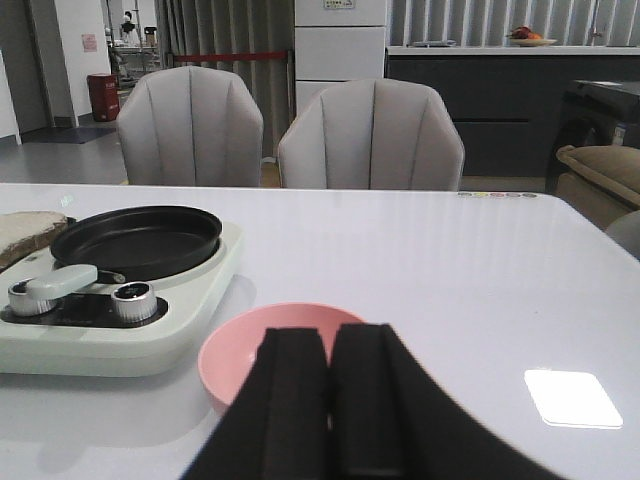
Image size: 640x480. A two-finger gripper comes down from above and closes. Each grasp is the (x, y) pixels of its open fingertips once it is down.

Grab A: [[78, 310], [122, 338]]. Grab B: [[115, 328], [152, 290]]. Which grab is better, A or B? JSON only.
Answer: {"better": "B", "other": "misses"}

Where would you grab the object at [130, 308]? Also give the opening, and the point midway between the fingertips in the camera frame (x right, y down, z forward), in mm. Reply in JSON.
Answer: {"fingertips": [[97, 315], [170, 301]], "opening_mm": 54, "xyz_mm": [-145, 63, 393]}

